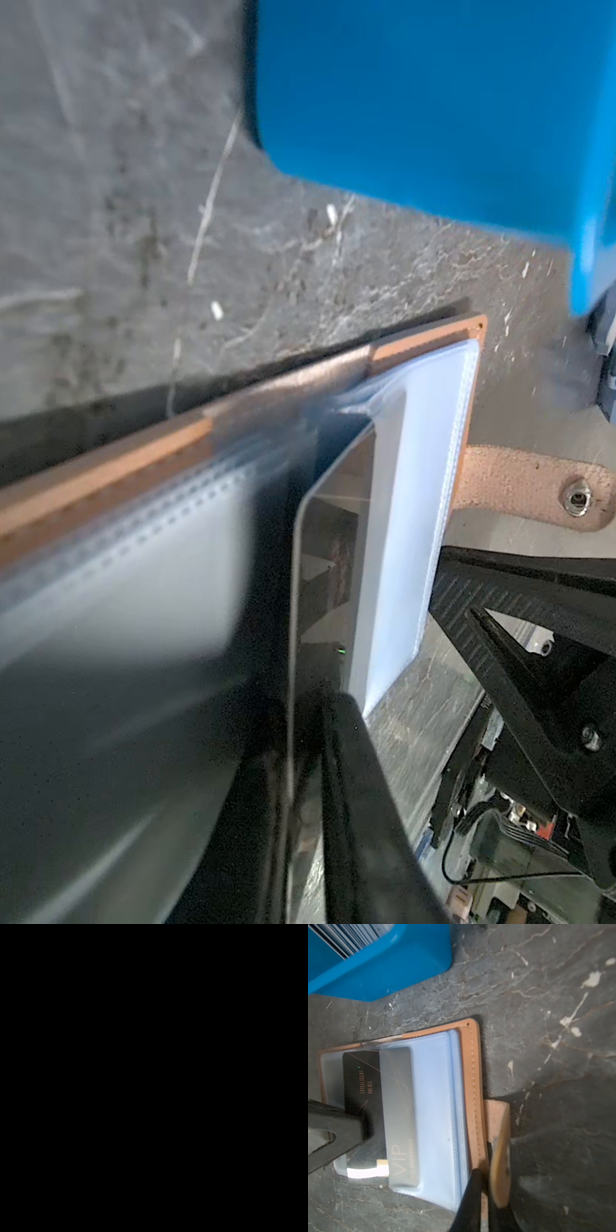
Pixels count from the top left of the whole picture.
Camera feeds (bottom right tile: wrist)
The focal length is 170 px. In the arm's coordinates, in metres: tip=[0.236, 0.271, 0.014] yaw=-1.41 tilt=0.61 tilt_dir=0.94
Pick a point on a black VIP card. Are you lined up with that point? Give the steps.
Black VIP card: pixel (361, 1084)
Going straight down, the gripper lands at: (487, 1172)
Gap right in the image ≈ -0.092 m
Gap up in the image ≈ 0.046 m
Image right, in the arm's axes = (cos(yaw), sin(yaw)) = (cos(-1.41), sin(-1.41)) = (0.160, -0.987)
Image up, in the arm's axes = (-sin(yaw), cos(yaw)) = (0.987, 0.160)
Move = gap right × image right + gap up × image up = -0.092 × (0.160, -0.987) + 0.046 × (0.987, 0.160) = (0.031, 0.098) m
New position = tip + move = (0.236, 0.271) + (0.031, 0.098) = (0.267, 0.369) m
Distance to move = √(0.031² + 0.098²) = 0.103 m
Lined up (within 0.02 m)? 0.103 ≥ 0.02, so no
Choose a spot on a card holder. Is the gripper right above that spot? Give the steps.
Card holder: pixel (473, 1062)
Going straight down, the gripper lands at: (487, 1172)
Gap right in the image ≈ -0.004 m
Gap up in the image ≈ 0.058 m
Image right, in the arm's axes = (cos(yaw), sin(yaw)) = (cos(-1.41), sin(-1.41)) = (0.160, -0.987)
Image up, in the arm's axes = (-sin(yaw), cos(yaw)) = (0.987, 0.160)
Move = gap right × image right + gap up × image up = -0.004 × (0.160, -0.987) + 0.058 × (0.987, 0.160) = (0.057, 0.013) m
New position = tip + move = (0.236, 0.271) + (0.057, 0.013) = (0.293, 0.284) m
Distance to move = √(0.057² + 0.013²) = 0.058 m
Lined up (within 0.02 m)? 0.058 ≥ 0.02, so no
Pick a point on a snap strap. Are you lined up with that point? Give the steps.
Snap strap: pixel (497, 1111)
Going straight down, the gripper lands at: (487, 1172)
Gap right in the image ≈ 0.009 m
Gap up in the image ≈ 0.035 m
Image right, in the arm's axes = (cos(yaw), sin(yaw)) = (cos(-1.41), sin(-1.41)) = (0.160, -0.987)
Image up, in the arm's axes = (-sin(yaw), cos(yaw)) = (0.987, 0.160)
Move = gap right × image right + gap up × image up = 0.009 × (0.160, -0.987) + 0.035 × (0.987, 0.160) = (0.036, -0.003) m
New position = tip + move = (0.236, 0.271) + (0.036, -0.003) = (0.272, 0.268) m
Distance to move = √(0.036² + (-0.003)²) = 0.036 m
Lined up (within 0.02 m)? 0.036 ≥ 0.02, so no
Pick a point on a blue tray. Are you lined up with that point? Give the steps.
Blue tray: pixel (383, 969)
Going straight down, the gripper lands at: (487, 1172)
Gap right in the image ≈ -0.042 m
Gap up in the image ≈ 0.102 m
Image right, in the arm's axes = (cos(yaw), sin(yaw)) = (cos(-1.41), sin(-1.41)) = (0.160, -0.987)
Image up, in the arm's axes = (-sin(yaw), cos(yaw)) = (0.987, 0.160)
Move = gap right × image right + gap up × image up = -0.042 × (0.160, -0.987) + 0.102 × (0.987, 0.160) = (0.094, 0.058) m
New position = tip + move = (0.236, 0.271) + (0.094, 0.058) = (0.330, 0.329) m
Distance to move = √(0.094² + 0.058²) = 0.110 m
Lined up (within 0.02 m)? 0.110 ≥ 0.02, so no
